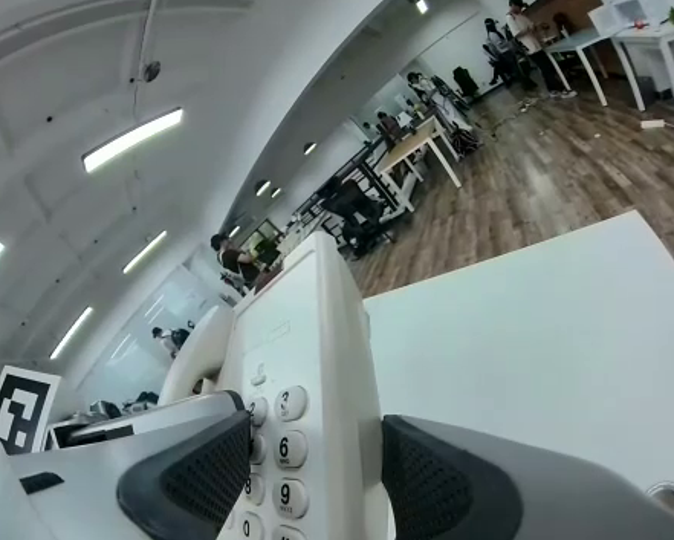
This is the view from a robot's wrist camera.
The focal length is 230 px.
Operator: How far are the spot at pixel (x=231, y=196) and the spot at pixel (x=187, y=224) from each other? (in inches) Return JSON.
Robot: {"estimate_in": 68.8}
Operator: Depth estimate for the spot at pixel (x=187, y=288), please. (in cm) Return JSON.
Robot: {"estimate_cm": 479.8}
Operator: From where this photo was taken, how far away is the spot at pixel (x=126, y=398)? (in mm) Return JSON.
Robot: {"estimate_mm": 3361}
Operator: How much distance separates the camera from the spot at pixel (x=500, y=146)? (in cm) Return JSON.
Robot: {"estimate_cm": 265.1}
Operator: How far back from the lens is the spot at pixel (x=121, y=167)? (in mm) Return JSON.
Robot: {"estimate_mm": 2631}
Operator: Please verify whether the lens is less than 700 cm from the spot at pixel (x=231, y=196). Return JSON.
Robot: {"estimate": true}
